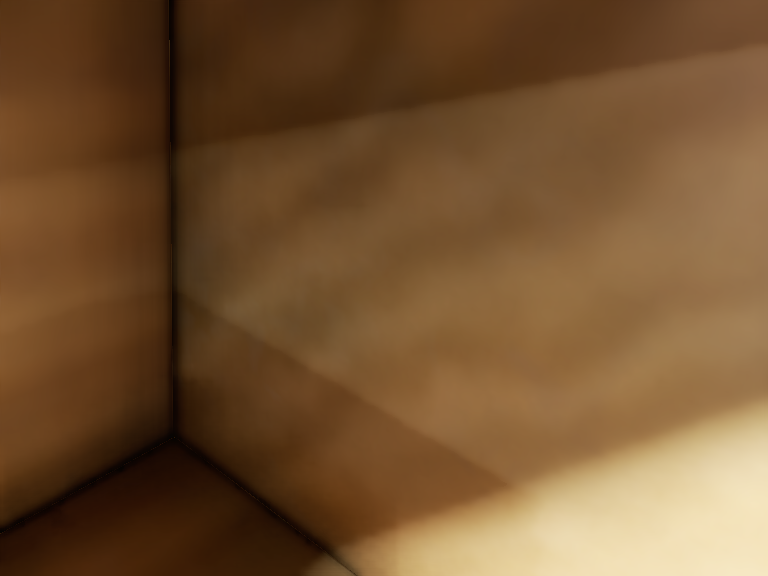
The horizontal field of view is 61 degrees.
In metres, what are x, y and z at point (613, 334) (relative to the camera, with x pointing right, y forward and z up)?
(0.063, 0.179, -0.013)

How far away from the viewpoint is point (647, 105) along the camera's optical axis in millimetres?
157

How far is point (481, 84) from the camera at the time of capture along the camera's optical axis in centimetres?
18.1

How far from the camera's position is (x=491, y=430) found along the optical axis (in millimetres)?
215

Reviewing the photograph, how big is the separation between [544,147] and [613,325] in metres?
0.052

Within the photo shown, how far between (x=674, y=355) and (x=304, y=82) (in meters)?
0.142

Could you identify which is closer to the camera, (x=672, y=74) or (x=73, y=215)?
(x=672, y=74)

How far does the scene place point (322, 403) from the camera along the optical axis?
0.262m

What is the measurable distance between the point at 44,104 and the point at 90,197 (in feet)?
0.128

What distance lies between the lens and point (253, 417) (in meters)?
0.294

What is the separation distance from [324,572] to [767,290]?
0.209m

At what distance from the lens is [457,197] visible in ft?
0.643

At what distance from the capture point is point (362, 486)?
262 mm

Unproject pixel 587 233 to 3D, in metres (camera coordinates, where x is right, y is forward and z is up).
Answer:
(0.054, 0.175, 0.015)

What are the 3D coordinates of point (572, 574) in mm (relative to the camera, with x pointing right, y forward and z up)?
(61, 212, -92)

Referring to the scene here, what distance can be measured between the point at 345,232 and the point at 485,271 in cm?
5.5

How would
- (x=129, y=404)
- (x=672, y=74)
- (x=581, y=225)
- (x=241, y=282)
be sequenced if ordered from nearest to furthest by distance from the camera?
(x=672, y=74) → (x=581, y=225) → (x=241, y=282) → (x=129, y=404)

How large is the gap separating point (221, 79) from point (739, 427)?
0.202 m

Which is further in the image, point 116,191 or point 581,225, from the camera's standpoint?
point 116,191

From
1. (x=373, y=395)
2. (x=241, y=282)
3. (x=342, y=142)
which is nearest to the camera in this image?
(x=342, y=142)

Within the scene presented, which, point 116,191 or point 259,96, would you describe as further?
point 116,191

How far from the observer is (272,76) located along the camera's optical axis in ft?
0.742

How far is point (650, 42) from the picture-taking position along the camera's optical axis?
6.00 inches
